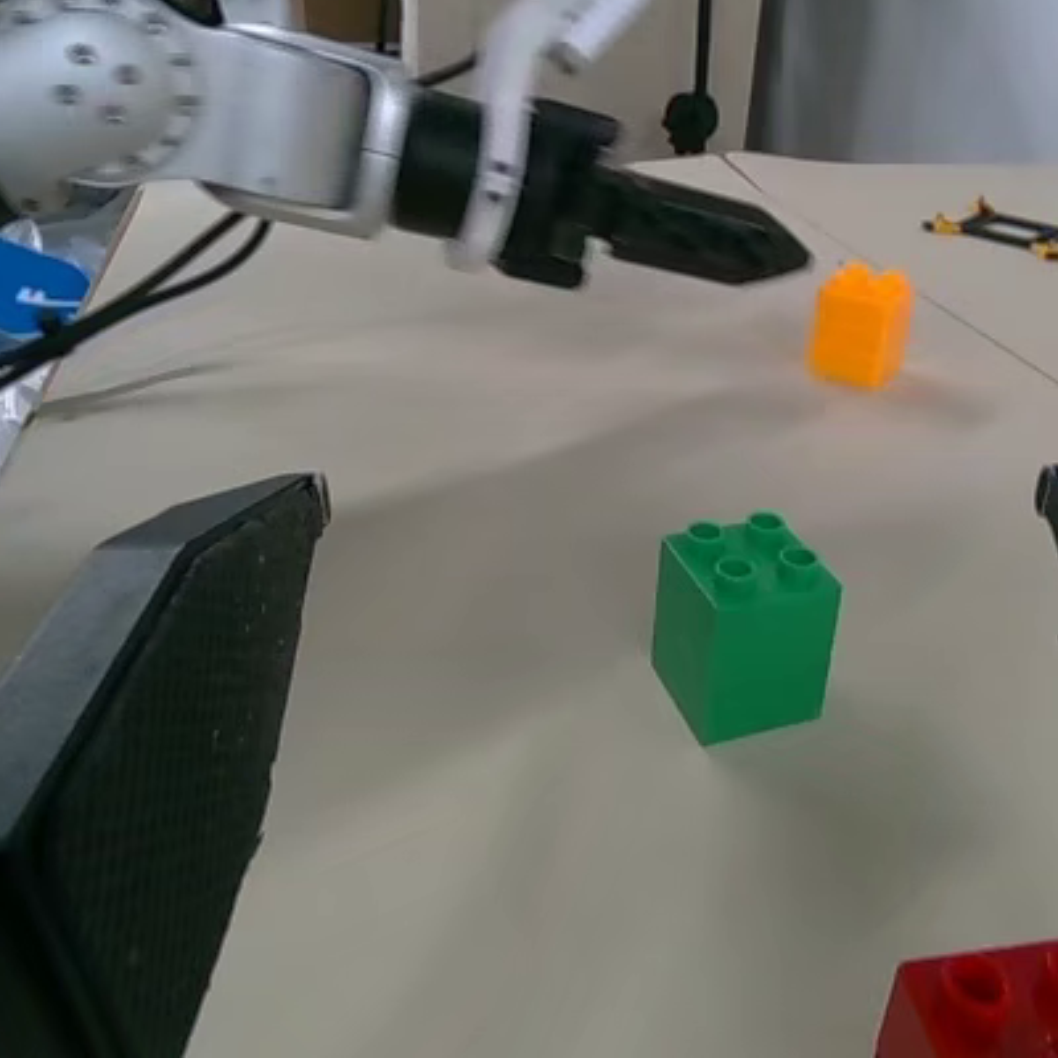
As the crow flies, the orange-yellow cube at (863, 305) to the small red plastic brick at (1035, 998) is 30.2 cm.
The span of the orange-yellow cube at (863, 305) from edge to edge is 3.8 cm.
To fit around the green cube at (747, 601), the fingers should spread 4.2 cm.
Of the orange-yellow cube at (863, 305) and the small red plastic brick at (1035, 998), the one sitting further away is the orange-yellow cube.
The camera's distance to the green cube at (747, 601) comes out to 23.2 cm.
